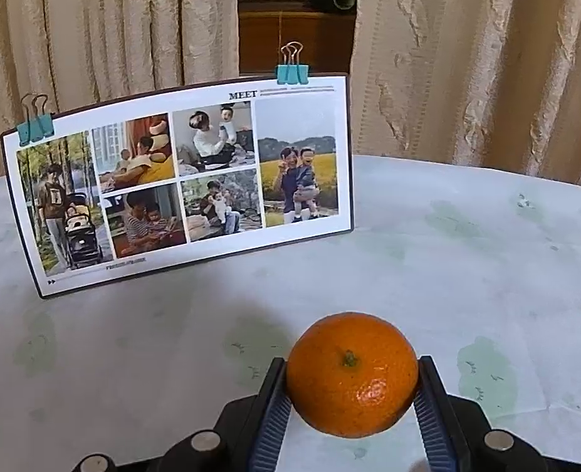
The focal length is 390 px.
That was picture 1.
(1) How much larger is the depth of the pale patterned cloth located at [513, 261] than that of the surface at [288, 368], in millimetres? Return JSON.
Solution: {"value_mm": 207}
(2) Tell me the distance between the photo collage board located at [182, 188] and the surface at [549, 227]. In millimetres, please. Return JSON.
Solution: {"value_mm": 380}
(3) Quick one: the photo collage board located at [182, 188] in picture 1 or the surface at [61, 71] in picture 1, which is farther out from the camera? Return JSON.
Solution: {"value": "surface at [61, 71] in picture 1"}
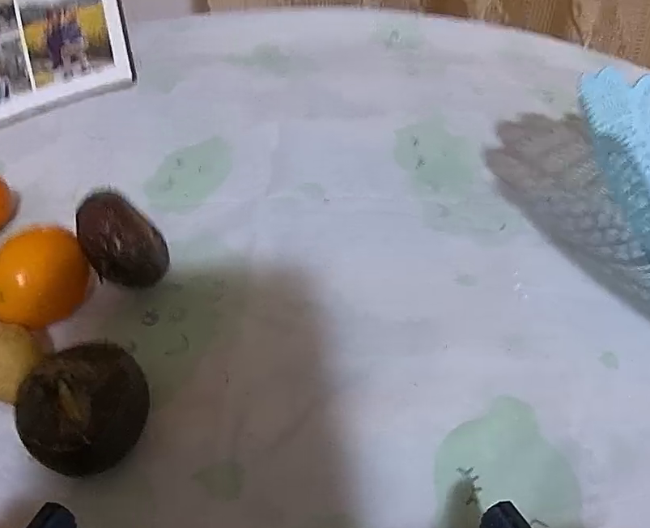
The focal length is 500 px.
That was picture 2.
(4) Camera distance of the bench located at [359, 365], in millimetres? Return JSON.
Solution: {"value_mm": 148}
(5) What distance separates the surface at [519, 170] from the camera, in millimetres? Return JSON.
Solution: {"value_mm": 246}
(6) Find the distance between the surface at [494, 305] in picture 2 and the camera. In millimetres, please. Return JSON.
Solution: {"value_mm": 169}
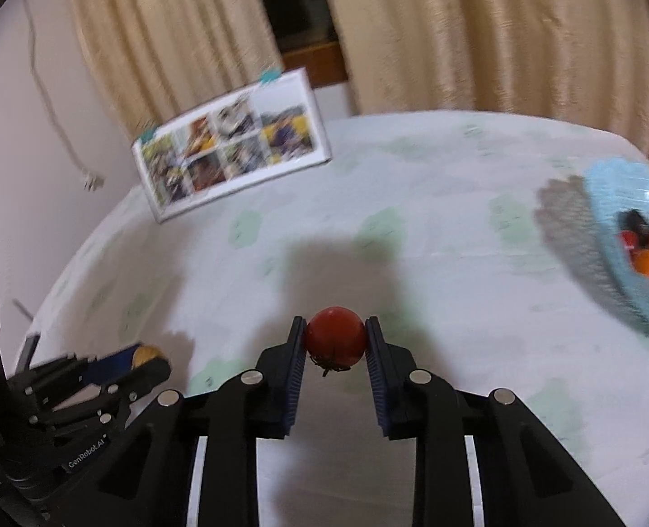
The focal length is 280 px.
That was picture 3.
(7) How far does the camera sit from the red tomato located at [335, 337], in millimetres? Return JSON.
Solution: {"value_mm": 111}
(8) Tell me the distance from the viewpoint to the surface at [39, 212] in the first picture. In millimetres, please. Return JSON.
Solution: {"value_mm": 268}
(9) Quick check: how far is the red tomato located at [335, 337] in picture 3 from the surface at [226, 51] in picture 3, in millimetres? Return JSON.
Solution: {"value_mm": 692}
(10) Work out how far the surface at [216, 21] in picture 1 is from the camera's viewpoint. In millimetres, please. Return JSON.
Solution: {"value_mm": 513}
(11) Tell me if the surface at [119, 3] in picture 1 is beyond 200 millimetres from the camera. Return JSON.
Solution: {"value": true}
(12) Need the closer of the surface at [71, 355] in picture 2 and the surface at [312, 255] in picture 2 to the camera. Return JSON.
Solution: {"value": "surface at [71, 355] in picture 2"}
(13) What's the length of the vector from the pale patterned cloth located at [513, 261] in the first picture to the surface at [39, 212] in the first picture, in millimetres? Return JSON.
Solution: {"value_mm": 421}
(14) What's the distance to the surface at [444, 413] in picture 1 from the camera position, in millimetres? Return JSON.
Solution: {"value_mm": 79}
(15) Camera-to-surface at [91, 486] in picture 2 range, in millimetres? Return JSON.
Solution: {"value_mm": 116}
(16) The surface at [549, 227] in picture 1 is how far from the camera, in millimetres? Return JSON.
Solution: {"value_mm": 362}
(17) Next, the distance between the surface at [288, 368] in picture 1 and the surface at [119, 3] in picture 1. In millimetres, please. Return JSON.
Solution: {"value_mm": 569}
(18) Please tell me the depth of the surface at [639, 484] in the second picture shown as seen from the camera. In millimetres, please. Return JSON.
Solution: {"value_mm": 115}
